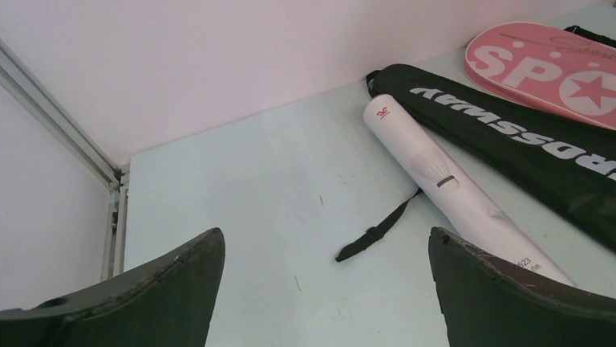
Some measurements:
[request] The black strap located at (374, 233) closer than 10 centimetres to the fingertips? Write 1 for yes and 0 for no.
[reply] 0
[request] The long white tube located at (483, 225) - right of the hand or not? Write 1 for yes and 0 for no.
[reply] 1
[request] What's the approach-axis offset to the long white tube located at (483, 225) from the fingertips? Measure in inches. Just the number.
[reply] 5.9
